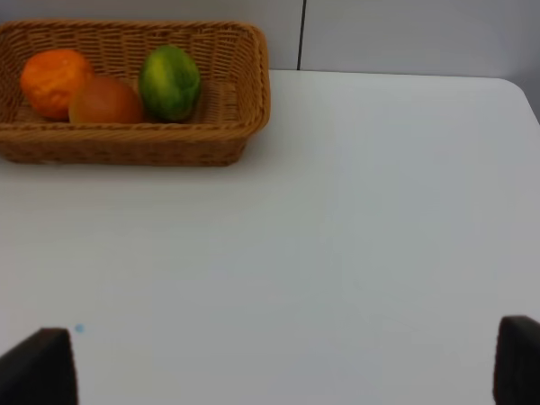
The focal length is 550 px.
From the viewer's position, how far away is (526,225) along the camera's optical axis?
1.660 ft

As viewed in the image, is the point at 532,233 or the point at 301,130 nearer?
the point at 532,233

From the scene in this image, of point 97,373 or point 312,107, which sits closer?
point 97,373

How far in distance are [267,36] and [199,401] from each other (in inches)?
16.22

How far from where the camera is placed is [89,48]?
0.612 metres

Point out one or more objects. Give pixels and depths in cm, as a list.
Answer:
- wall (410, 29): 61.7 cm
- light basket (240, 126): 49.9 cm

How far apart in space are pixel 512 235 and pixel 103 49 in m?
0.464

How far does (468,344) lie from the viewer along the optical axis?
16.54 inches

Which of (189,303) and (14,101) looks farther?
(14,101)

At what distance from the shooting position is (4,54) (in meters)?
0.583

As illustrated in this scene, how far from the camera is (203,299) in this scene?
439mm

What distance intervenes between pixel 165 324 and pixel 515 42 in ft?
1.619

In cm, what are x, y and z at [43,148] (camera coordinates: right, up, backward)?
(-20.7, 4.9, -50.6)

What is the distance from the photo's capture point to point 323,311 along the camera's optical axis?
0.435 meters

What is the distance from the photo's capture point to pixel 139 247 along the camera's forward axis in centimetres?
47.2

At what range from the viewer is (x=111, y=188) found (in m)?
0.518

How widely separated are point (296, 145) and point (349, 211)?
102 millimetres

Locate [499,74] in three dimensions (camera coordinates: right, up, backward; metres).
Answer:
(0.272, 0.152, -0.660)
